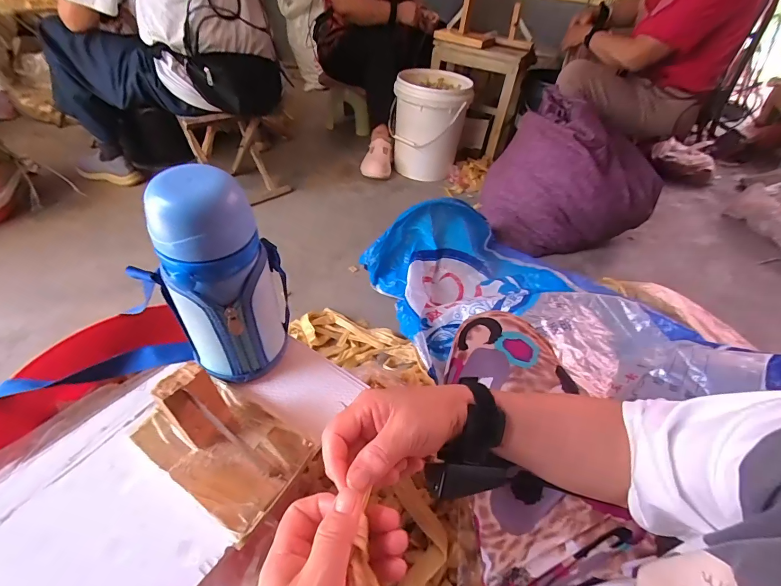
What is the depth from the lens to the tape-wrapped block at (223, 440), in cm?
30.4
